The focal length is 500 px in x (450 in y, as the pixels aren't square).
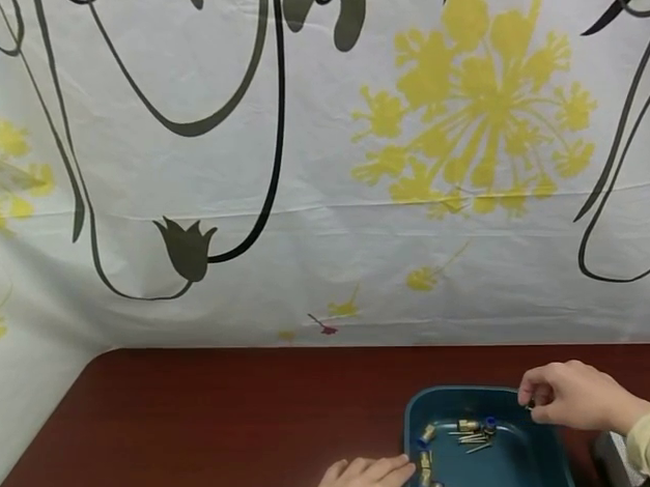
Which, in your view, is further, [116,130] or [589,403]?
[116,130]

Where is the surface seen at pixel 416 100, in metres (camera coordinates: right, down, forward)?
(0.089, -0.152, 0.486)

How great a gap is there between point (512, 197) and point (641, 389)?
0.376 metres

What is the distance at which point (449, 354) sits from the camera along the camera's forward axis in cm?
72.9

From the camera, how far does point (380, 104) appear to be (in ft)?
1.606

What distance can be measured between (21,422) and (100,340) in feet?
0.528

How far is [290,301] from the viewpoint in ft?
2.150

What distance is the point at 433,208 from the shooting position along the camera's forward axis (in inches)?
21.79

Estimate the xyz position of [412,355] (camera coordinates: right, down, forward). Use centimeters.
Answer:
(13.5, 19.2, 74.4)

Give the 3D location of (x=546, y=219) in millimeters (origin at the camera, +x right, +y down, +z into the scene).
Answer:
(254, -31, 553)

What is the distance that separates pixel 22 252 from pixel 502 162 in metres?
0.565

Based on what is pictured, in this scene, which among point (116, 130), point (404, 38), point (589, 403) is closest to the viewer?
point (589, 403)

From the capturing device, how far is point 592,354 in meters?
0.720

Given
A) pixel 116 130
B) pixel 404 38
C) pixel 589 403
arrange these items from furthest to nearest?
pixel 116 130
pixel 404 38
pixel 589 403

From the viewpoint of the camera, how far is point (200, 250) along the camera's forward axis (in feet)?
1.952

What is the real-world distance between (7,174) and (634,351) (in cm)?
85.8

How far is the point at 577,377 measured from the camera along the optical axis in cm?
42.7

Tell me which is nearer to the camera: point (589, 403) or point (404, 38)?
point (589, 403)

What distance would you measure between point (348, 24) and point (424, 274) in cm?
31.7

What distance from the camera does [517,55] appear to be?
1.494 feet

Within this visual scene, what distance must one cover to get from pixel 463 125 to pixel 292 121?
0.168 m

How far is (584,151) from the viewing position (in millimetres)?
503

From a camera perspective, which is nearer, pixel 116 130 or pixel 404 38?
pixel 404 38
